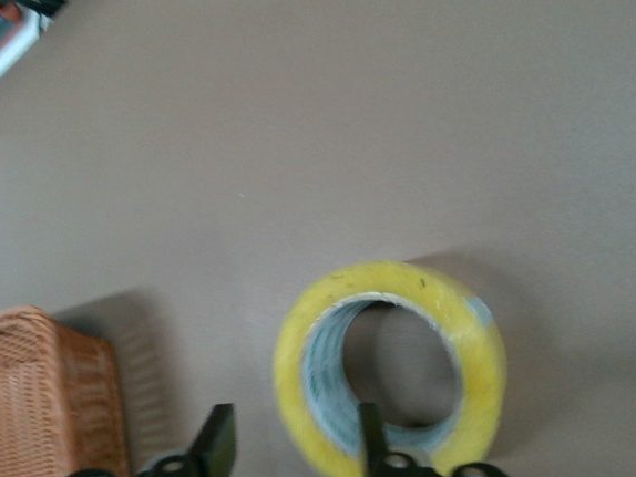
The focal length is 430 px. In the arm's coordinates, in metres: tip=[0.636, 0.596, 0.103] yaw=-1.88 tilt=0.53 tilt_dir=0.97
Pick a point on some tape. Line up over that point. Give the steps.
Tape: at (317, 403)
Where the gripper would land: (374, 379)
Error right in the image ≈ -0.013 m
Error up in the image ≈ -0.004 m
Image right, in the arm's axes = (cos(yaw), sin(yaw)) = (cos(-1.88), sin(-1.88)) = (-0.304, -0.953)
Image up, in the arm's axes = (-sin(yaw), cos(yaw)) = (0.953, -0.304)
Move = error right × image right + error up × image up = -0.013 × (-0.304, -0.953) + (-0.004) × (0.953, -0.304) = (0.000, 0.014) m
New position = tip + move = (0.636, 0.596) + (0.000, 0.014) = (0.636, 0.610) m
Distance to move = √(0.000² + 0.014²) = 0.014 m
Already lined up (within 0.02 m)? 0.014 < 0.02, so yes
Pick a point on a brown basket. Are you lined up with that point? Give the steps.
Brown basket: at (31, 420)
Where the gripper would land: (374, 379)
Error right in the image ≈ -0.328 m
Error up in the image ≈ -0.067 m
Image right, in the arm's axes = (cos(yaw), sin(yaw)) = (cos(-1.88), sin(-1.88)) = (-0.304, -0.953)
Image up, in the arm's axes = (-sin(yaw), cos(yaw)) = (0.953, -0.304)
Move = error right × image right + error up × image up = -0.328 × (-0.304, -0.953) + (-0.067) × (0.953, -0.304) = (0.036, 0.333) m
New position = tip + move = (0.636, 0.596) + (0.036, 0.333) = (0.672, 0.929) m
Distance to move = √(0.036² + 0.333²) = 0.335 m
Lined up (within 0.02 m)? 0.335 ≥ 0.02, so no
